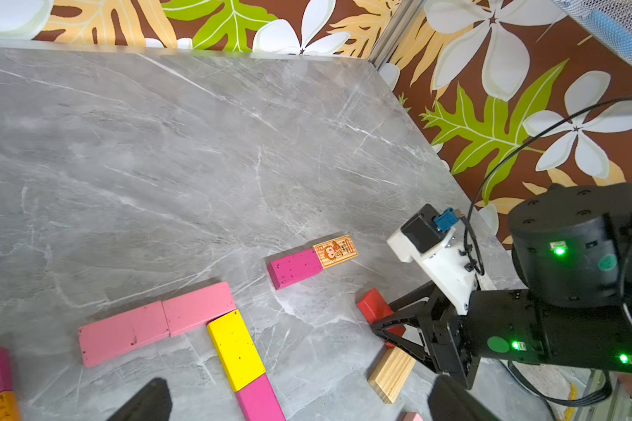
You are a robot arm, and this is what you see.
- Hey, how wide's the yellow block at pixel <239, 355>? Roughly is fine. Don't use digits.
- Three centimetres
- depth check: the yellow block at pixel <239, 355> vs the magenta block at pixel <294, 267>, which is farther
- The magenta block
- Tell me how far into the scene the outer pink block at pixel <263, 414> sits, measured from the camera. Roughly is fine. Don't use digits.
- Twenty-four centimetres
